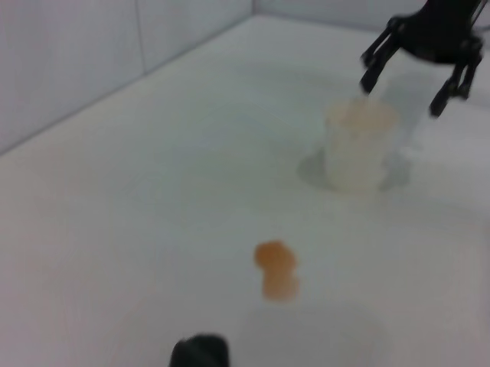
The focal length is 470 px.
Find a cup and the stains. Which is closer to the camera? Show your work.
Cup: at (359, 146), depth ≈ 43.3 cm
Stains: at (276, 269), depth ≈ 39.0 cm
Compare the depths: 39.0 < 43.3
Closer to the camera: stains
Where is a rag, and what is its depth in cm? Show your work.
Position in the image: (201, 352)
Opposite edges: (172, 350), (228, 350)
Apparent span = 228 − 172 = 56 px
Actual span ≈ 3.8 cm
Distance = focal length × actual span ÷ apparent span = 470 × 3.8 ÷ 56 = 31.9 cm
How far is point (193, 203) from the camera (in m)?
0.460
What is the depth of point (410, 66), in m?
0.761
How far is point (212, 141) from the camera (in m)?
0.556
